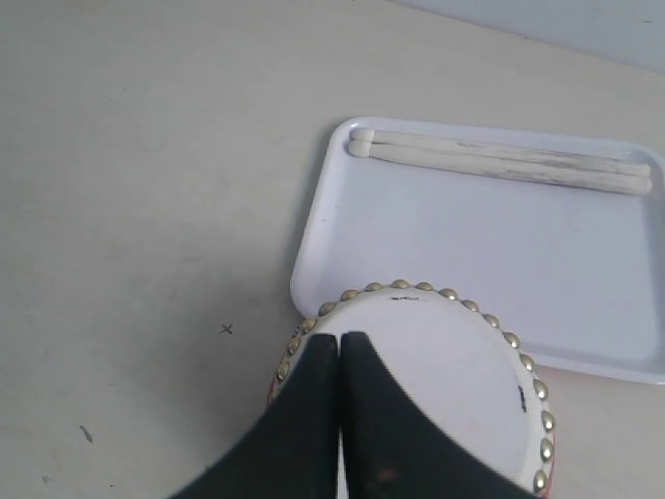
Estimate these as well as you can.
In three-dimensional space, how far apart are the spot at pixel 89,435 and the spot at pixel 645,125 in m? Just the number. 0.485
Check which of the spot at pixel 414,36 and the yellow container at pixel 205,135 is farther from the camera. Not visible
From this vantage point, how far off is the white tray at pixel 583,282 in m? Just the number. 0.361
